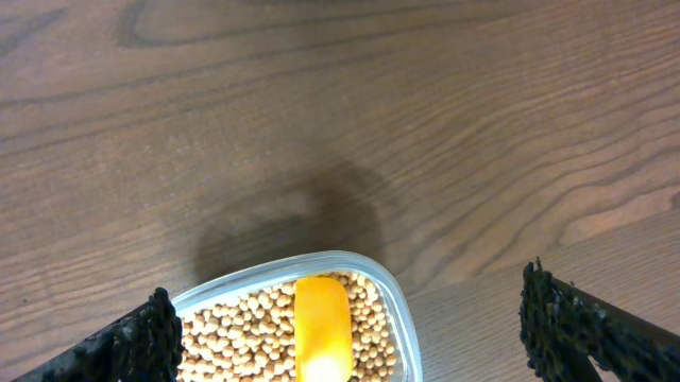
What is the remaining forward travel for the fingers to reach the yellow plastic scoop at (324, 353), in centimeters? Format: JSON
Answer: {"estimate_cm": 5.8}
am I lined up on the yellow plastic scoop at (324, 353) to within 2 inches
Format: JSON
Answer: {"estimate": false}
